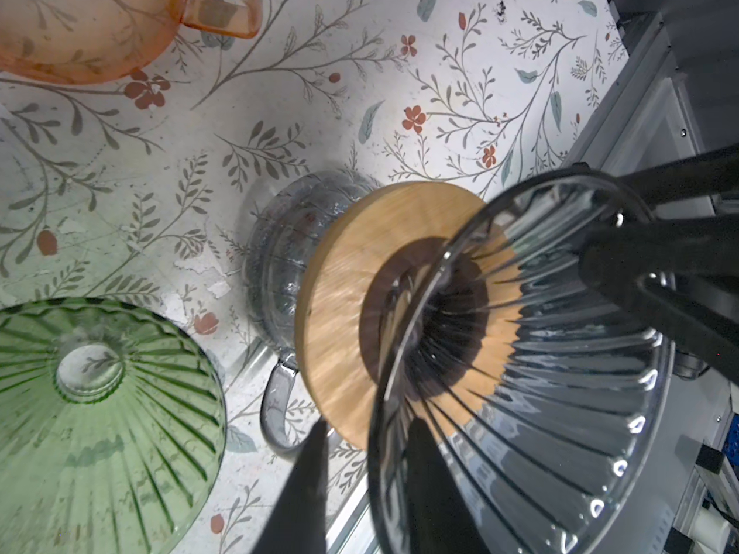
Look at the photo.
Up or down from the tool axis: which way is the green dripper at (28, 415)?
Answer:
down
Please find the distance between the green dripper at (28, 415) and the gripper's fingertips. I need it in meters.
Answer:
0.154
